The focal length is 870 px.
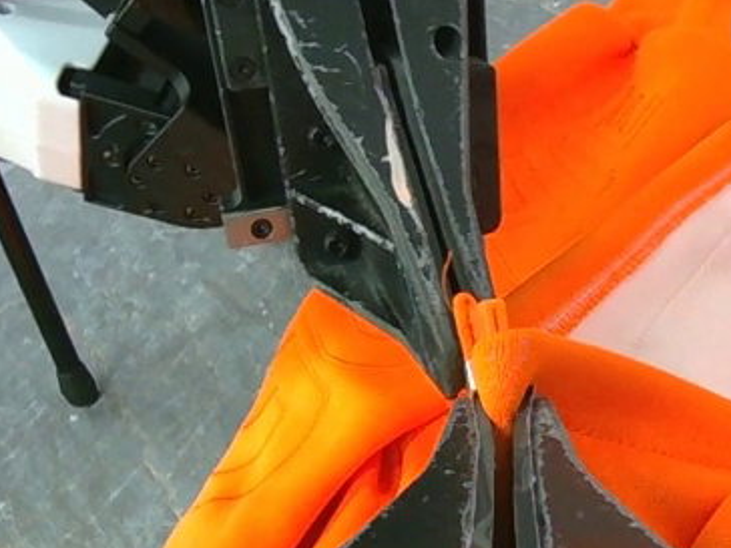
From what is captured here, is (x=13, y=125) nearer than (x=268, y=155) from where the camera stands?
No

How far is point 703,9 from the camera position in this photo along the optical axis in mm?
436

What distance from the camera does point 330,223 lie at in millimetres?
229

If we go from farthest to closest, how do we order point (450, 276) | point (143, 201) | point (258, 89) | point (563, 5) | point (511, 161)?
point (563, 5)
point (511, 161)
point (143, 201)
point (258, 89)
point (450, 276)

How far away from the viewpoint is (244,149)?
0.247 meters

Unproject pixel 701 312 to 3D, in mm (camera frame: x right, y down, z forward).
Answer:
(134, 15, 330)

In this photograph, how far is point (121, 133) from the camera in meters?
0.335

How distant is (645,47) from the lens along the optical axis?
43.1 centimetres

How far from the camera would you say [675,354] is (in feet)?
1.056

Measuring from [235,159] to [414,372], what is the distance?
156 mm

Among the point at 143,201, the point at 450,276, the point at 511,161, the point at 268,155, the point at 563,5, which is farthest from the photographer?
the point at 563,5

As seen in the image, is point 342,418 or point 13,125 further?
point 342,418

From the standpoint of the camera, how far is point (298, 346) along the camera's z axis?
0.413m

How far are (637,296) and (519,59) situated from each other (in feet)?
0.509

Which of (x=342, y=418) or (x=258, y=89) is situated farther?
(x=342, y=418)

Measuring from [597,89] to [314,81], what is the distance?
28.7 centimetres

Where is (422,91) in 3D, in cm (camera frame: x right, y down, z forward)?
(1.4, -4.1, 19.6)

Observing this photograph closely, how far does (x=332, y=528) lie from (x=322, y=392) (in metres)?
0.061

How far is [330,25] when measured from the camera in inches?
7.83

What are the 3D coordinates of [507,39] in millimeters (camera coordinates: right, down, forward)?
(93, -152, 563)

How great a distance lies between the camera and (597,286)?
356 millimetres

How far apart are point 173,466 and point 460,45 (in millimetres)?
324

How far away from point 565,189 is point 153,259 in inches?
11.78
